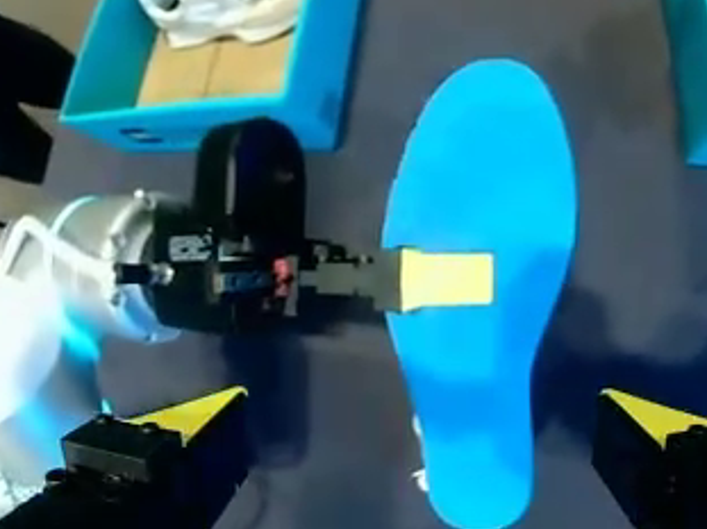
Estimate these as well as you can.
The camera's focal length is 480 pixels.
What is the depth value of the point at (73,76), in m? That's 0.554 m.
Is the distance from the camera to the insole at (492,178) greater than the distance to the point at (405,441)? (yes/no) No
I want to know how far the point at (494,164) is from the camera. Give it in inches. Estimated at 8.0 in.
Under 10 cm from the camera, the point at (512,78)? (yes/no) No
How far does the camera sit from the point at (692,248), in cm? 42.0 cm.
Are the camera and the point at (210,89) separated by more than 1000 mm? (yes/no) No
